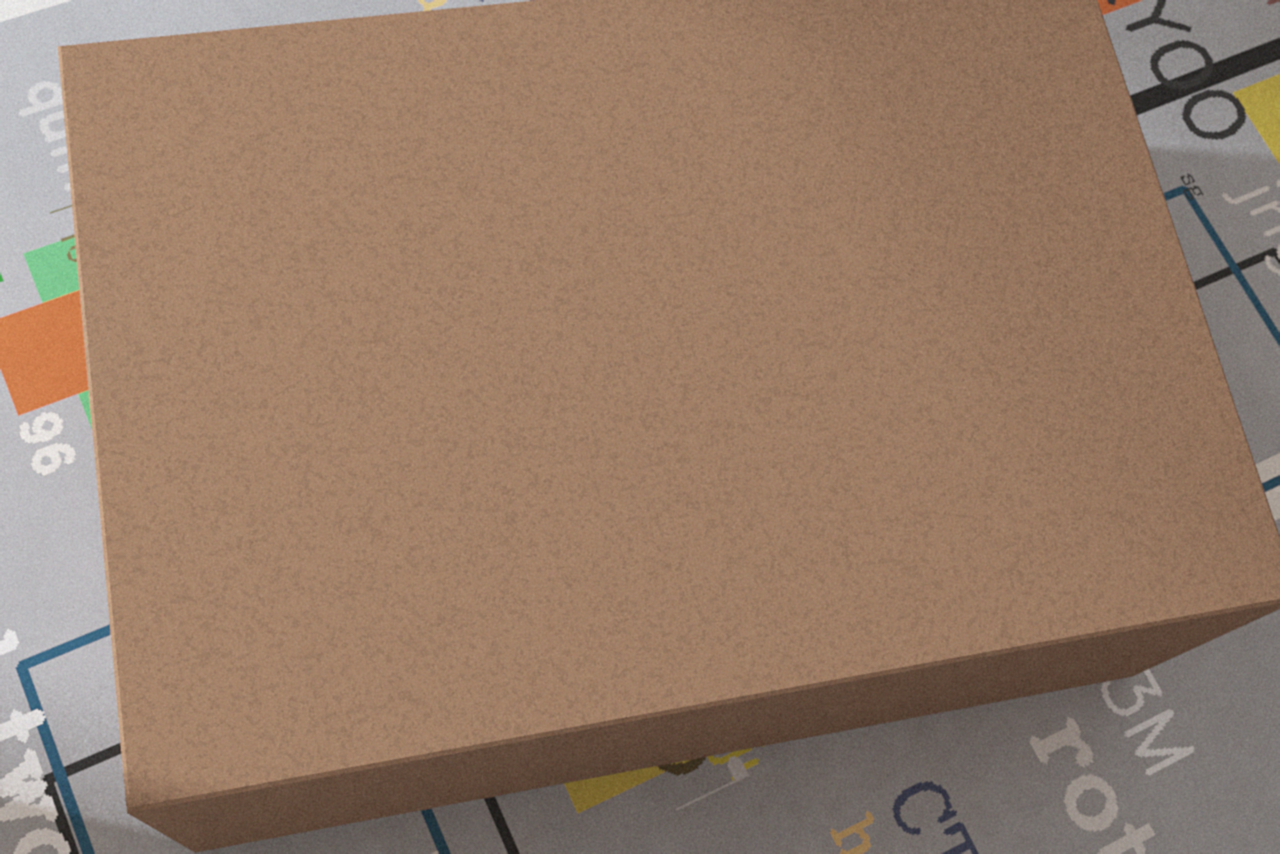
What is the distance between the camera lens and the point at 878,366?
325 millimetres

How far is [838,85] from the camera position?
13.66 inches

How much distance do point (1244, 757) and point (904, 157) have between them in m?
0.179

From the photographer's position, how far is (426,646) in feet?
0.962

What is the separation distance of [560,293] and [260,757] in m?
0.109

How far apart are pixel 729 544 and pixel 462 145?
0.102 meters

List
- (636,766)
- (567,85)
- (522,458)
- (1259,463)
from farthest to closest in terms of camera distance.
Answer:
(1259,463)
(636,766)
(567,85)
(522,458)

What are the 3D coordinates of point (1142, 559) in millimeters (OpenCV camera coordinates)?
(102, 27, 317)

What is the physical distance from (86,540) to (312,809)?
10.0 cm

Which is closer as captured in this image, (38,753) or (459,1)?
(38,753)

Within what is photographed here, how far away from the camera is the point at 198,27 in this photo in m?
0.429

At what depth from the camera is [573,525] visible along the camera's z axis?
12.00 inches

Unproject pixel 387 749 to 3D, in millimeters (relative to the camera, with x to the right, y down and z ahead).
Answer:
(-46, 59, 286)

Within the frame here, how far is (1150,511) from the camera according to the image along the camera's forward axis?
0.321 m

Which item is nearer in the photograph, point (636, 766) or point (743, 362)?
point (743, 362)

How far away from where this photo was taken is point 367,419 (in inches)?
12.09

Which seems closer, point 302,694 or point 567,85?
point 302,694

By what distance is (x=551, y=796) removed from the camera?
0.370 metres

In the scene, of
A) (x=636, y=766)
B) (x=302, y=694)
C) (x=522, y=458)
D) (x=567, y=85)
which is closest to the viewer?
(x=302, y=694)

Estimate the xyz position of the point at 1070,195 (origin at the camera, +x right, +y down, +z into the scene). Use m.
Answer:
(0.095, -0.051, 0.345)

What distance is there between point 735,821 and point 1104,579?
0.368 feet

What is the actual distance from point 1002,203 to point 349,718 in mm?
177

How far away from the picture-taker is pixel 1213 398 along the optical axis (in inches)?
13.05
